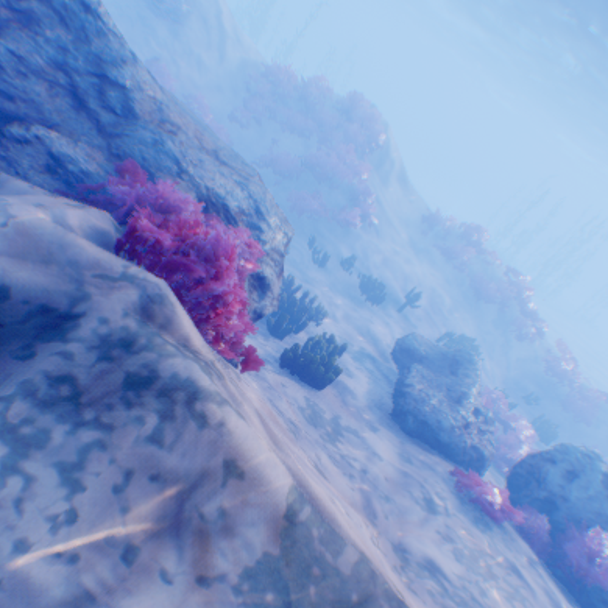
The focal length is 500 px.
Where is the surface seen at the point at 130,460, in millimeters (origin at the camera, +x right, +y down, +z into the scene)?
(-1054, 958, 2903)

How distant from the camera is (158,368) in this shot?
327 cm

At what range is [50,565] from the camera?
2.46m

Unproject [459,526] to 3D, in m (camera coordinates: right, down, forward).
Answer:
(2.55, 3.65, 7.75)

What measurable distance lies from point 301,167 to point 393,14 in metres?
60.0

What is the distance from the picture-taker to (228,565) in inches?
113

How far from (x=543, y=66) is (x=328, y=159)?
2565 centimetres

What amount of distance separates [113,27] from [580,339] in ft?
141

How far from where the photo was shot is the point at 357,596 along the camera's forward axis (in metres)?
3.20

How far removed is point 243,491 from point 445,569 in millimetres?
4896

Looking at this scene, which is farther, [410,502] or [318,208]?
[318,208]

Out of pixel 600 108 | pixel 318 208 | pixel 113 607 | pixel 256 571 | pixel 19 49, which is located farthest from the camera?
pixel 600 108

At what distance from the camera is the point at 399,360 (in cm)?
1404

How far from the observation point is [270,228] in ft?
28.2

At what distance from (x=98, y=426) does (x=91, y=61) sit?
22.0 feet

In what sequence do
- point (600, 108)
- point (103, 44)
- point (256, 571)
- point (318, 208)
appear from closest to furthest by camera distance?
1. point (256, 571)
2. point (103, 44)
3. point (318, 208)
4. point (600, 108)

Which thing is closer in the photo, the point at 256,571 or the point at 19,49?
the point at 256,571

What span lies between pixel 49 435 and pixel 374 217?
2069 centimetres

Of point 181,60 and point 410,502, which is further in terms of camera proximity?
point 181,60

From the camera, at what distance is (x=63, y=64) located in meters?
7.61

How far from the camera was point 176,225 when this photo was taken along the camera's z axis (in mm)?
5000

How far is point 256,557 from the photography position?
298 centimetres

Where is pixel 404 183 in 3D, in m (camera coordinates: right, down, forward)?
(5.01, -5.80, 26.17)
